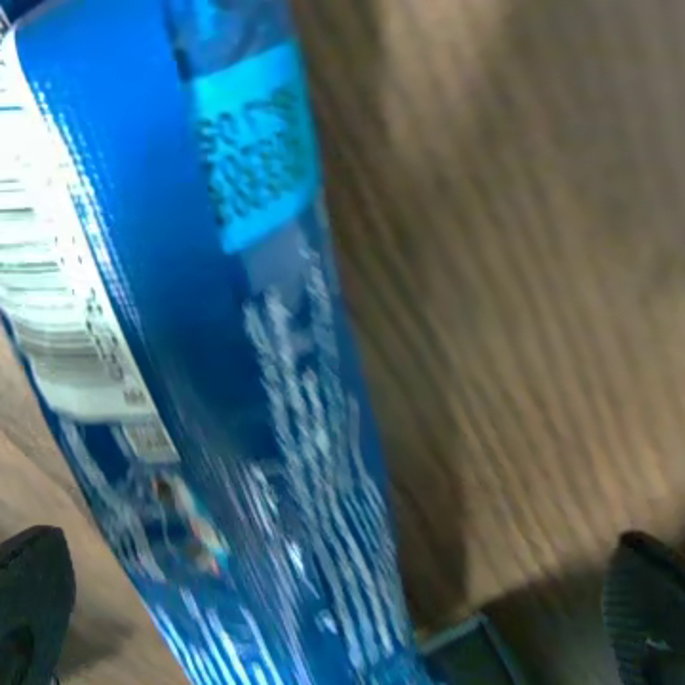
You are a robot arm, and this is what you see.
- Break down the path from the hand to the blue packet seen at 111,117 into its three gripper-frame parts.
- left by 1.9 cm, up by 6.6 cm and back by 1.1 cm
